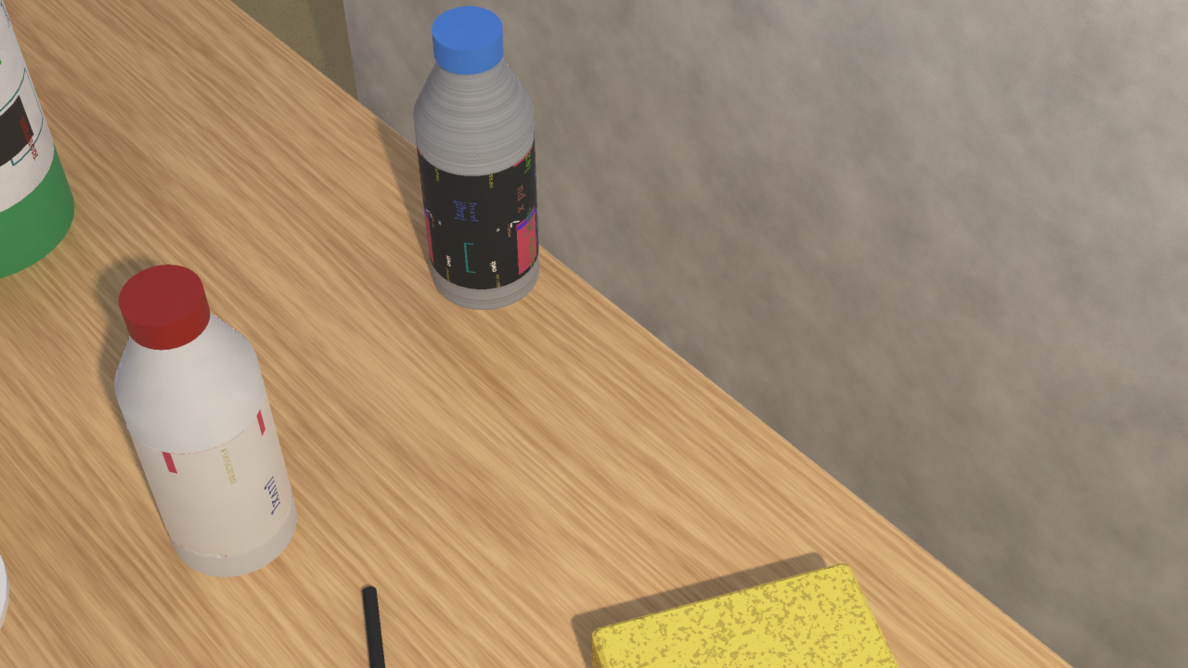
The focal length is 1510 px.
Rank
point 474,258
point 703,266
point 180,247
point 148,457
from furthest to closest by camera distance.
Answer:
point 703,266, point 180,247, point 474,258, point 148,457

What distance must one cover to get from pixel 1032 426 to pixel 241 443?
60.3cm

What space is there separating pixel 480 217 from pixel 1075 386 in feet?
1.49

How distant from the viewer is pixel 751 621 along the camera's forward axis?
581mm

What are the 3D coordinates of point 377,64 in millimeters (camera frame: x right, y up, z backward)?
(-209, 260, -1454)

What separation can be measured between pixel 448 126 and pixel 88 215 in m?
0.23

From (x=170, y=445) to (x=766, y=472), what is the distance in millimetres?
259

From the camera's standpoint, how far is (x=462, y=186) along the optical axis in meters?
0.67

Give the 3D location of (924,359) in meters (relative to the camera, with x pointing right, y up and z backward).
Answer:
(0.231, -0.018, -1.055)

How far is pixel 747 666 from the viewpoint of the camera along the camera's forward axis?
569 millimetres

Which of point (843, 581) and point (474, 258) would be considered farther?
point (474, 258)

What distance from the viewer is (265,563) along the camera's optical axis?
25.17 inches

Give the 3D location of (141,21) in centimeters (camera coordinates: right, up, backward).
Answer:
(-26.4, 18.2, -88.1)

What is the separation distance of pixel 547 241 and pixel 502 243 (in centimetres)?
68.3

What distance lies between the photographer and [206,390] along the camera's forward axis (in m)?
0.56

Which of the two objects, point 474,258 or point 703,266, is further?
point 703,266

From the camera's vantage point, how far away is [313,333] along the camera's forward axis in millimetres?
725

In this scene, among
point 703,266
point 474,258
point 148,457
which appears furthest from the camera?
point 703,266

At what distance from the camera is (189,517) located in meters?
0.60

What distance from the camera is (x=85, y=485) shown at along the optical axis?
667 millimetres

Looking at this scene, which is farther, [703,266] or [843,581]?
[703,266]

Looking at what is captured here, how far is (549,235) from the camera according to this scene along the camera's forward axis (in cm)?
137.4

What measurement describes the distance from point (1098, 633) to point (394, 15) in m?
0.80
